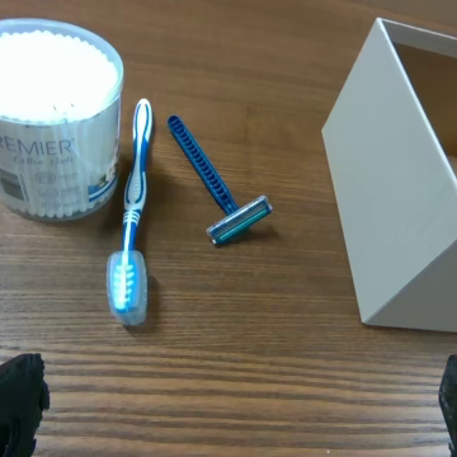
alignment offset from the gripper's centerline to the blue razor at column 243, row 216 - left: 0.1 inches; down: 1.4 inches
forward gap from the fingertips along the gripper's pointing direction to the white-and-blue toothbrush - 3.9 inches
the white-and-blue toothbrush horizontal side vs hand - left
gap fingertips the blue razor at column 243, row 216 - 6.8 inches
